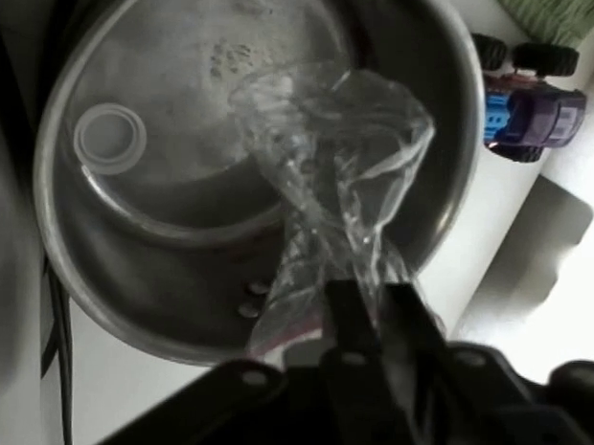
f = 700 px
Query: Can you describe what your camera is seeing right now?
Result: Your dark gripper is over a round metal container with crumpled clear plastic and a small translucent ring-shaped item in it, and a toy vehicle sits on the white surface beside it.
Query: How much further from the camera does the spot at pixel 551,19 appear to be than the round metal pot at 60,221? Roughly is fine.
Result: Around 13 cm, I think.
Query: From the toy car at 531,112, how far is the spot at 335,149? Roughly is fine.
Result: They're about 17 cm apart.
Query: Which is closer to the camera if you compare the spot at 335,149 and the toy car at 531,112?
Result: the spot at 335,149
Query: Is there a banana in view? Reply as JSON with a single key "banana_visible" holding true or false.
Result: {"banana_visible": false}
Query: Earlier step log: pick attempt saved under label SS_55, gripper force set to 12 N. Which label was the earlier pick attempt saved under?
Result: The earlier pick attempt was saved under the label SS_55.
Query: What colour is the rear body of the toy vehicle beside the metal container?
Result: The rear body of the toy vehicle is purple.
